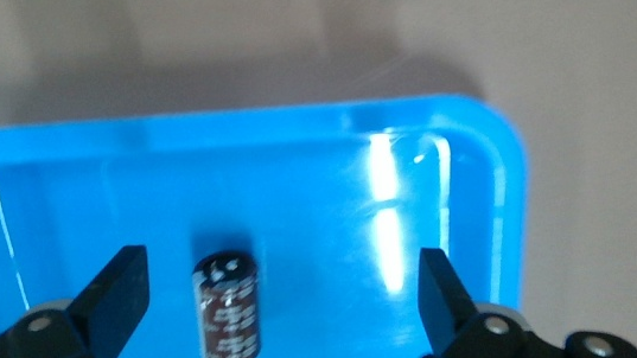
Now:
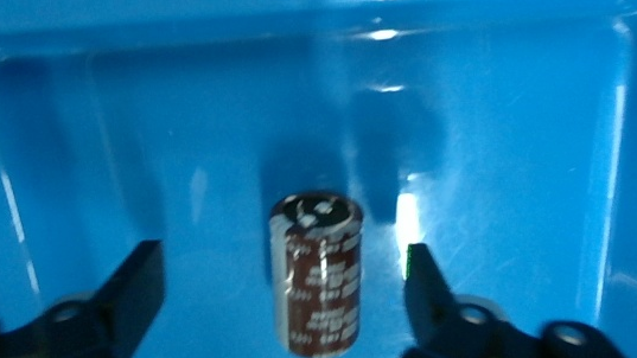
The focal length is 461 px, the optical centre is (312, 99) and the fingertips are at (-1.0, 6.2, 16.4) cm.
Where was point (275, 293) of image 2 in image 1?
[197, 325]
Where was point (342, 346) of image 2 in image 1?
out of view
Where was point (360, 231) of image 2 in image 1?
[254, 282]
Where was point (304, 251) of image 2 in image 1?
[212, 299]
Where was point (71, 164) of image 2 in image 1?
[55, 223]
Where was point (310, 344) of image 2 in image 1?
out of view
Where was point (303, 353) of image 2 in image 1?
out of view
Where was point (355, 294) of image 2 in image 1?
[253, 325]
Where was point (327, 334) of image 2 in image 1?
[231, 354]
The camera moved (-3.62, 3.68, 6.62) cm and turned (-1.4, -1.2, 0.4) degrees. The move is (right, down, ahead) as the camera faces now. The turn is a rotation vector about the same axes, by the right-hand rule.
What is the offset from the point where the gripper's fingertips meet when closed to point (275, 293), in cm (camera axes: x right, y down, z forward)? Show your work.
Same point in image 1: (197, 325)
Lens distortion: small
With the camera's turn undone = (197, 325) rotated by (1.4, 1.2, -0.4) degrees = (210, 311)
Shift in x = 210 − 275 = -65 px
Pixels from centre = 210 − 312 = -102 px
Depth = (focal length × move right − pixels from centre × move ahead) / shift = (461 × (-3.62) − (-102) × 6.62) / (-65) = (-1668.82 − (-675.24)) / (-65) = -993.58 / (-65) = 15.3 cm
Right of the camera = (x − centre x) × depth / focal length = (275 − 312) × 15.3 / 461 = -1.2 cm
Down from the camera = (y − centre y) × depth / focal length = (293 − 99) × 15.3 / 461 = 6.4 cm
Offset = (right, down, depth) − fingertips = (-1.2, 6.4, 15.3) − (-1.0, 6.2, 16.4) = (-0.2, 0.2, -1.1) cm
Would closing now pinch that exact spot? yes
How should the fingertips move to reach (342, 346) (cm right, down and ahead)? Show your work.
Same point in image 1: out of view, so can't triangulate
Estimated depth ≈ 14.8 cm
Right of the camera = (x − centre x) × depth / focal length = (342 − 312) × 14.8 / 461 = 1.0 cm
Down from the camera = (y − centre y) × depth / focal length = (346 − 99) × 14.8 / 461 = 7.9 cm
Offset = (right, down, depth) − fingertips = (1.0, 7.9, 14.8) − (-1.0, 6.2, 16.4) = (2.0, 1.7, -1.6) cm
Would closing now pinch that exact spot? maybe
